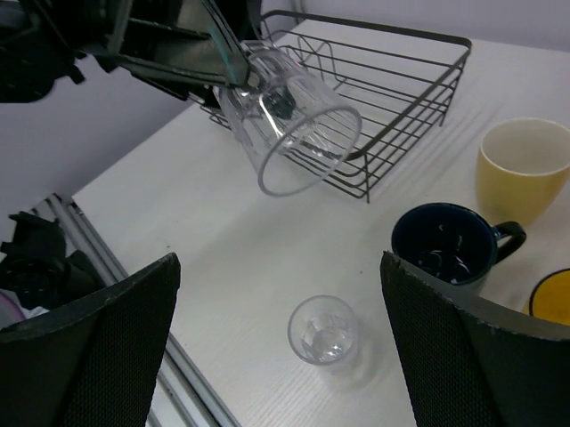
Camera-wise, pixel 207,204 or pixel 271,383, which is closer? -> Pixel 271,383.
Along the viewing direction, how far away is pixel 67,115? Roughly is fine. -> 0.66 m.
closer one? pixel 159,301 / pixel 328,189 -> Pixel 159,301.
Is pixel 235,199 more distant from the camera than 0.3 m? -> Yes.
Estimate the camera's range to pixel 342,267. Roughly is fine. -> 0.42 m.
